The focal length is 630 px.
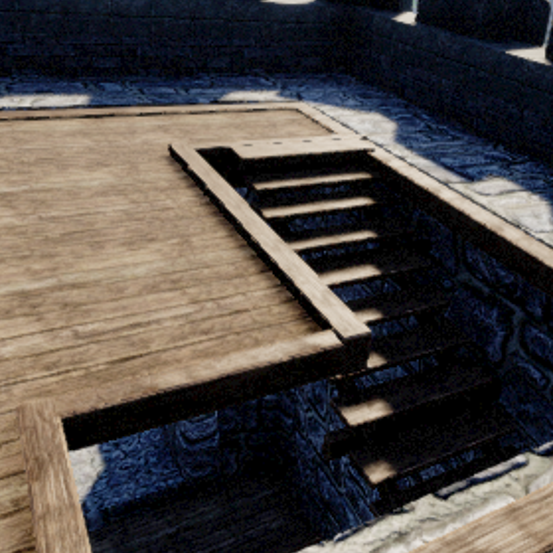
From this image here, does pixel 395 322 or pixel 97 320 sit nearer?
pixel 97 320

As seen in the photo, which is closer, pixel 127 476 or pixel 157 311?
pixel 157 311

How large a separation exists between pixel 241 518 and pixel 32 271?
6.95 metres

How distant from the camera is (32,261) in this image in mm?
4117

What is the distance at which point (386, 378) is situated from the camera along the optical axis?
24.1ft

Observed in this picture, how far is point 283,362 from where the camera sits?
127 inches

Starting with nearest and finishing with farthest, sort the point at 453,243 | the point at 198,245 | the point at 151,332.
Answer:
the point at 151,332
the point at 198,245
the point at 453,243

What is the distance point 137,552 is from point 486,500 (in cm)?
794

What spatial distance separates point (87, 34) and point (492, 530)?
7.75 m

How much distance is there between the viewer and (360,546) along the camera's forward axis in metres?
2.36

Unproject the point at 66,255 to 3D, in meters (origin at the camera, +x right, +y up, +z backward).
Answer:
(-1.27, 0.15, -4.19)

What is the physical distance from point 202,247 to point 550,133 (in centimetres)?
404

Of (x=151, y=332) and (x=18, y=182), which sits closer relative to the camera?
(x=151, y=332)

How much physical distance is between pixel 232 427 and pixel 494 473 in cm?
805

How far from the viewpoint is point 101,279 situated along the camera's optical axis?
395cm

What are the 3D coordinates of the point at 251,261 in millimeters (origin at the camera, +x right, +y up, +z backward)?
(-137, 113, -4210)

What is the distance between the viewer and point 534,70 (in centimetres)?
622

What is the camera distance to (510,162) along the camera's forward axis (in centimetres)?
635

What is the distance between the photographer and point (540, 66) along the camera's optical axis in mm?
6139

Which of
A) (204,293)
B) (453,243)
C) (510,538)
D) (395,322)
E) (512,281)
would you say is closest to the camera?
(510,538)

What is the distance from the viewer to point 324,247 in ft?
18.0

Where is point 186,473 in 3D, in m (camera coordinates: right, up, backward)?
(-1.27, -2.92, -10.21)

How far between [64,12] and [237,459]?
7090mm
